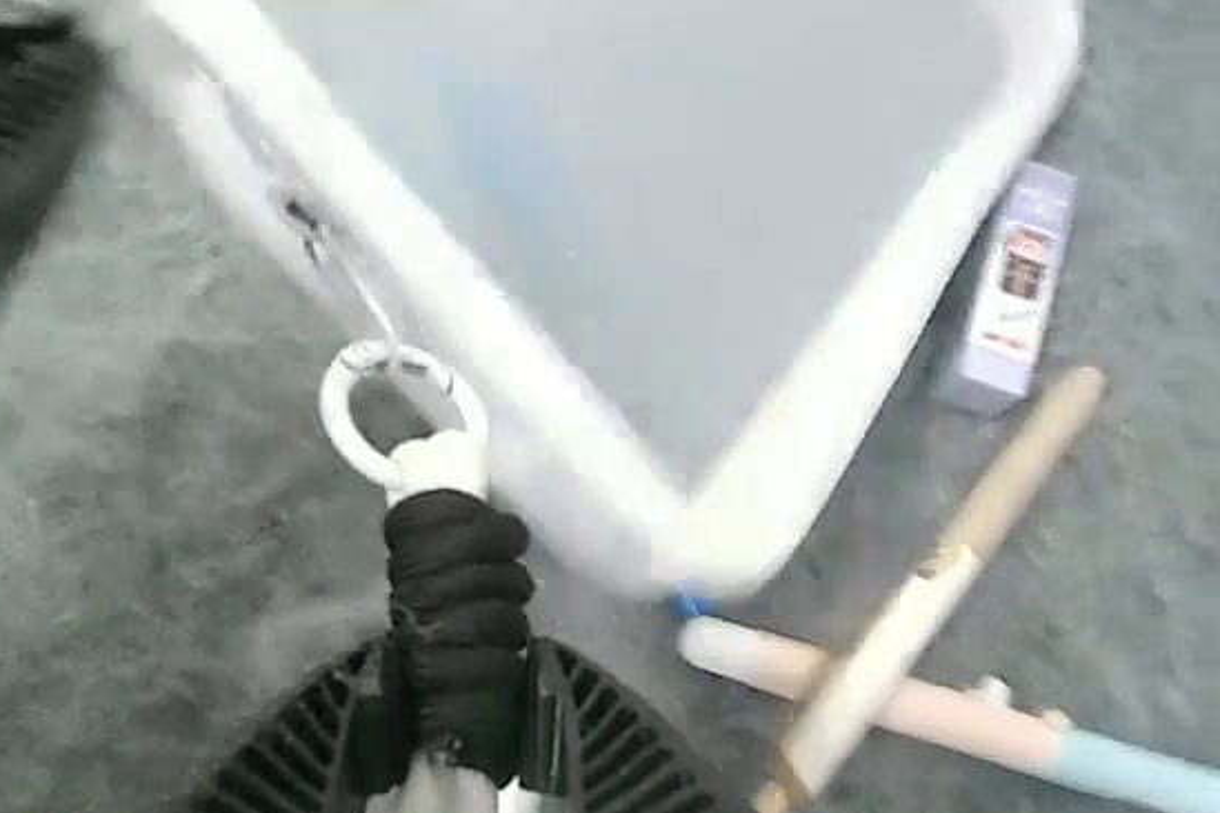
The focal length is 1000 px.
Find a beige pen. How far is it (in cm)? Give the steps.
Pixel: (856, 685)
Endpoints: (908, 578), (953, 610)
Size in pixels = √((953 − 908)² + (610 − 578)²) = 55 px
True size ≈ 1.2 cm
Depth = focal length × true size / size in pixels = 1000 × 1.2 / 55 = 21.8 cm
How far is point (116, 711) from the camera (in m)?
0.208
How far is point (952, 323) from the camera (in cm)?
23.4
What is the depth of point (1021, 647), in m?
0.222
